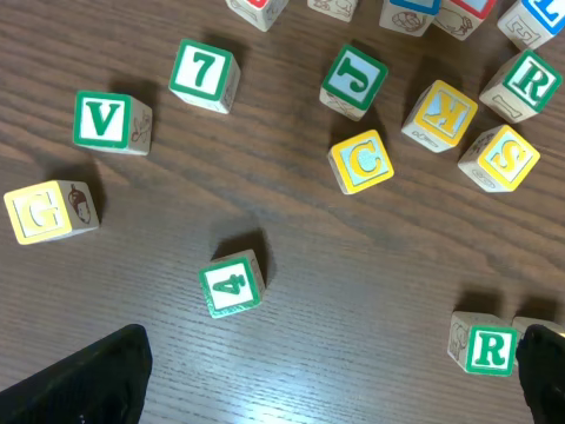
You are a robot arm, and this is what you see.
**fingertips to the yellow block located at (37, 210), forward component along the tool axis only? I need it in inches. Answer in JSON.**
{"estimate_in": 4.6}

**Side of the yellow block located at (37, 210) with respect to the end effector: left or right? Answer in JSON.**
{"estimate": "left"}

